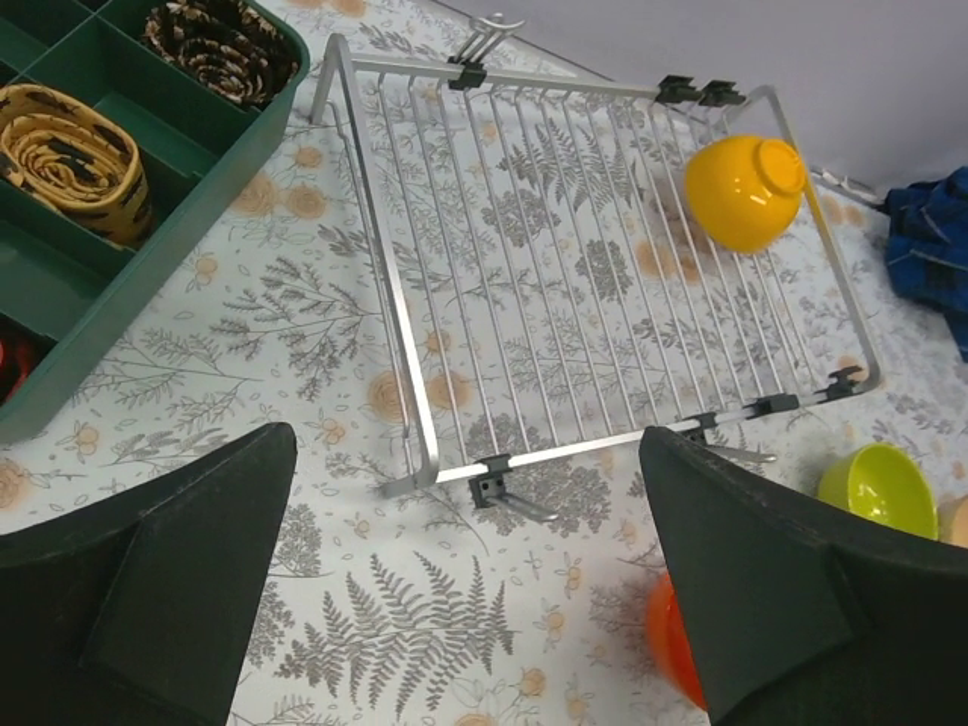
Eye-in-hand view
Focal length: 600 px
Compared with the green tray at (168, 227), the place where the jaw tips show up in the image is lower.
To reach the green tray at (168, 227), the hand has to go left.
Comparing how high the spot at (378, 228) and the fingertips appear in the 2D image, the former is higher.
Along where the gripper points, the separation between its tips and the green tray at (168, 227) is 17.9 cm.
